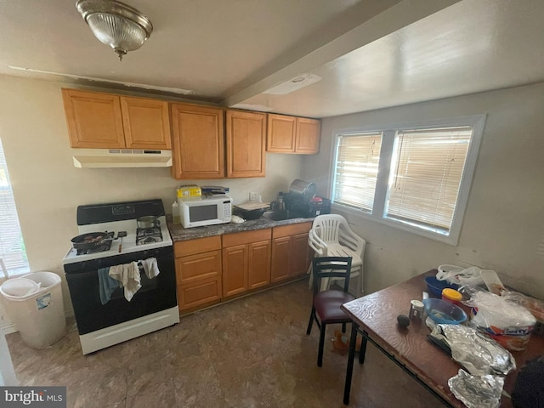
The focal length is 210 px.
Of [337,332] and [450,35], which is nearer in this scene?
[450,35]

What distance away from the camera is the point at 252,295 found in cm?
273

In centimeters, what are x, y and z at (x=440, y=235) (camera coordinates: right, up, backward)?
(152, -29, -193)

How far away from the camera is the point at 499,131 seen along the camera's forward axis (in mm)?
1566

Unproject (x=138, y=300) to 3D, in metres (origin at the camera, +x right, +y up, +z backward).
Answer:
(-1.22, -0.88, -1.97)

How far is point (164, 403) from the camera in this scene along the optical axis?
1.53 m

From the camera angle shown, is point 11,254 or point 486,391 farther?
point 11,254

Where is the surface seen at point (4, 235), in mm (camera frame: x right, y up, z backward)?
(-2470, -294, -1984)

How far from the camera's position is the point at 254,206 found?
109 inches

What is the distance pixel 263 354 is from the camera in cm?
193

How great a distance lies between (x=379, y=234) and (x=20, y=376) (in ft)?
11.3

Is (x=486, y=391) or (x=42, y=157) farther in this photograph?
(x=42, y=157)

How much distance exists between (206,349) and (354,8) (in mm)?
2575

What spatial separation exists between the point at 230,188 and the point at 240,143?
0.67m

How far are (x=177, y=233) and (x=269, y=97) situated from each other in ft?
5.24

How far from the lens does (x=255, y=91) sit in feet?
5.88

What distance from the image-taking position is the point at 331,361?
1869 millimetres

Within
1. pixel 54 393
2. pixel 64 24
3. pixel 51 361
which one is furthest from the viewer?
pixel 51 361

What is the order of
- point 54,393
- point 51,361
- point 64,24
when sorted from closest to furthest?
point 64,24 < point 54,393 < point 51,361

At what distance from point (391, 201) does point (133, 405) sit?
2.84m

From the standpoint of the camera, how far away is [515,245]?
1543 mm

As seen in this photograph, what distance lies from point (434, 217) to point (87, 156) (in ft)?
10.4

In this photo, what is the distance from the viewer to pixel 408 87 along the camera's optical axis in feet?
5.17
